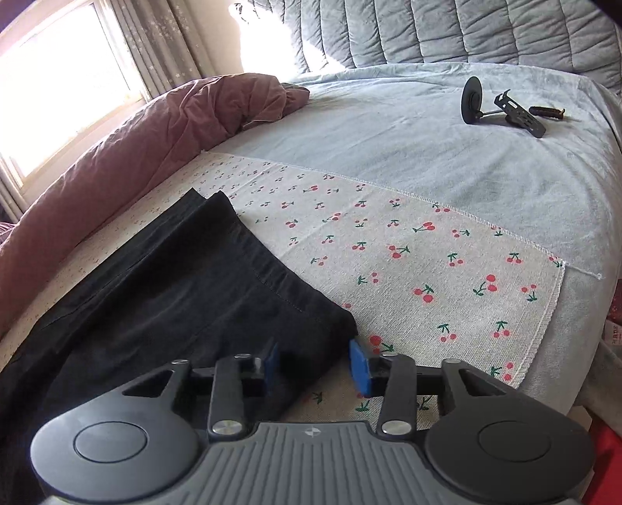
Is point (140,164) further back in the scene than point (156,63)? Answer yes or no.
No
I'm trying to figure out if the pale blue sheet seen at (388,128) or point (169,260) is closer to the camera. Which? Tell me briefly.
Point (169,260), by the look of it.
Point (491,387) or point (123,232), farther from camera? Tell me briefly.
Point (123,232) is more distant.
